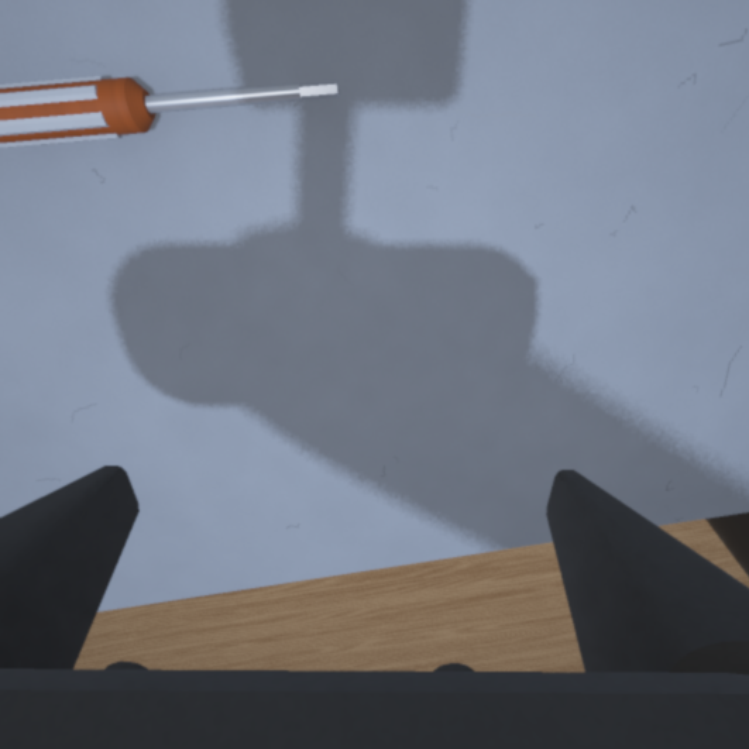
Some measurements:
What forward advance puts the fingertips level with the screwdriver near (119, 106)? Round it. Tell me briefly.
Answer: Around 7cm forward.
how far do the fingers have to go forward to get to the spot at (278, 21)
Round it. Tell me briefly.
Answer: Estimated 8cm.
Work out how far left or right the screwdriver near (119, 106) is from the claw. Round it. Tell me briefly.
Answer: Roughly 6cm to the left.
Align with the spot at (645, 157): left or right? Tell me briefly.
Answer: I'd say right.
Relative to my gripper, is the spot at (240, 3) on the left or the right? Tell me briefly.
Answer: Left, judging by the image.
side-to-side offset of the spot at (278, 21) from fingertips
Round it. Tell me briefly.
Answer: I'd say 2cm to the left.
